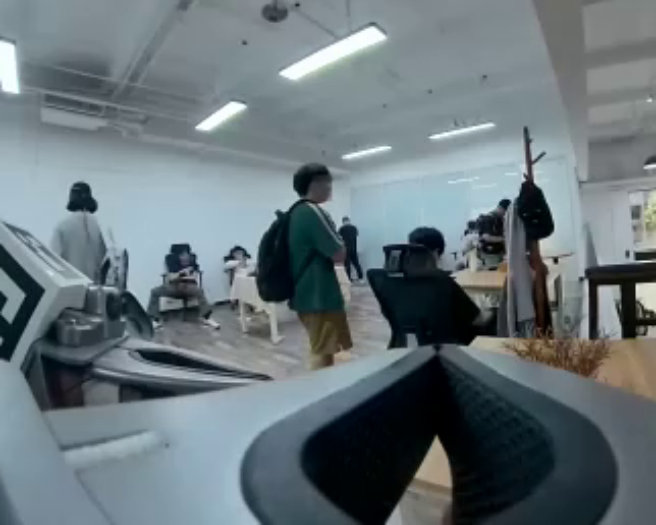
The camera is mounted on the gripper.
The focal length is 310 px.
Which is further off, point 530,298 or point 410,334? Point 410,334.
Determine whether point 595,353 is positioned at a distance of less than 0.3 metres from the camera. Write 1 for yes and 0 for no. 0
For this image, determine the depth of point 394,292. 1.71 metres.
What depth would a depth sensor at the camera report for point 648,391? 0.50 metres.
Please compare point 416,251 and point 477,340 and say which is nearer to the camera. Point 477,340.
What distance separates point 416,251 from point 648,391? 1.22 metres.
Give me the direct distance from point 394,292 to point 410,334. 0.25 metres.
